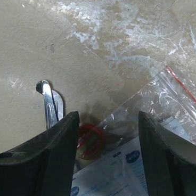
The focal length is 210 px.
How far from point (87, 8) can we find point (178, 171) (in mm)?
124

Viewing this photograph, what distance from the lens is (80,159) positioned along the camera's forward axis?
16.0 centimetres

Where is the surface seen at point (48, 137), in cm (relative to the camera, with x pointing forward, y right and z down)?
(9.8, -2.3, 1.8)

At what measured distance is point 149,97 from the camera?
5.89 inches

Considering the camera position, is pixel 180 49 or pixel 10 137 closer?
pixel 180 49

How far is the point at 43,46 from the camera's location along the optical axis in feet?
0.51

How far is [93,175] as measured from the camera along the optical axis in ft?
0.49

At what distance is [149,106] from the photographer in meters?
0.15

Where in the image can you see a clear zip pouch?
[186,104]

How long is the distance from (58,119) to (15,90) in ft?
0.13

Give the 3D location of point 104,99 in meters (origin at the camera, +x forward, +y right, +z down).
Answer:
(0.154, 0.005, 0.001)

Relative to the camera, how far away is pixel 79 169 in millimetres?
156

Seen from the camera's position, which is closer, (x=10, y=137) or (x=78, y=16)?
(x=78, y=16)

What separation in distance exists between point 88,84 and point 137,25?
0.178 feet

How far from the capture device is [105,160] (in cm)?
15.2

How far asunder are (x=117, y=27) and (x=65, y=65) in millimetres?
46

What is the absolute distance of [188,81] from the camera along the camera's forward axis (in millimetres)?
144
